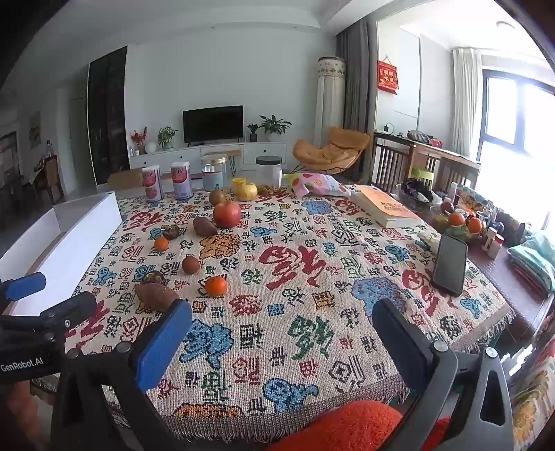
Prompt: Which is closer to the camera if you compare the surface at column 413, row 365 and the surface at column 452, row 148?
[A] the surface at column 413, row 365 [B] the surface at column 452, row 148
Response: A

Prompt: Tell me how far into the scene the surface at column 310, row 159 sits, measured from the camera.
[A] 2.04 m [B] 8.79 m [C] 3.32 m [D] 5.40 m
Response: A

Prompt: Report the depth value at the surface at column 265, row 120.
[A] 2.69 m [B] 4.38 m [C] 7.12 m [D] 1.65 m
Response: A

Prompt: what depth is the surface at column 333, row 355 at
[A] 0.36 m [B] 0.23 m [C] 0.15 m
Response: B

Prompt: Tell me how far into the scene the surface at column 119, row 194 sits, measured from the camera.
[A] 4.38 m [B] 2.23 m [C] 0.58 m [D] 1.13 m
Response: B

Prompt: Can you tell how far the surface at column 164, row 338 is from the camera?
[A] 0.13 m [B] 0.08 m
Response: B

